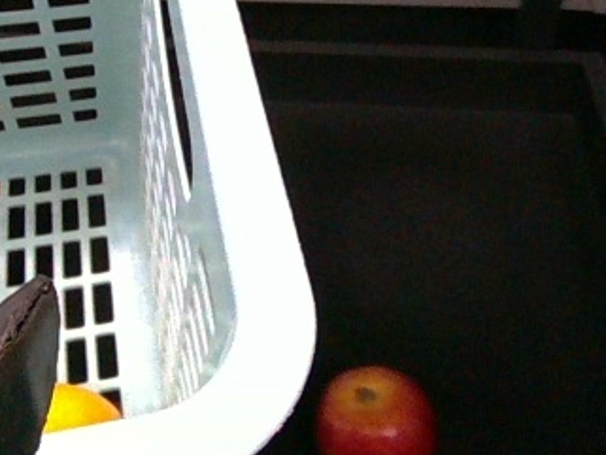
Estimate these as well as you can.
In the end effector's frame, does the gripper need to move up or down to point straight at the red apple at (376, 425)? Down
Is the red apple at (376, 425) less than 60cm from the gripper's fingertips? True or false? True
